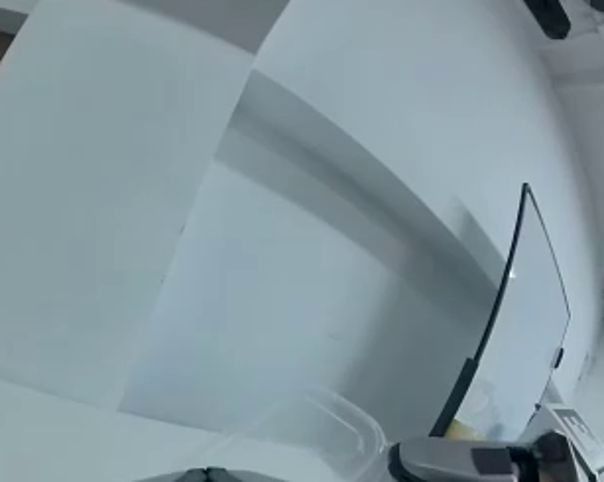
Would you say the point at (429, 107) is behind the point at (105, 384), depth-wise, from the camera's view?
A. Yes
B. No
A.
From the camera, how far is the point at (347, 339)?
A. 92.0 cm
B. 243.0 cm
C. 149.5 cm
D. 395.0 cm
A.
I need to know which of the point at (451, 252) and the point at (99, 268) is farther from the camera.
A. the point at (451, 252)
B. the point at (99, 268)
A.
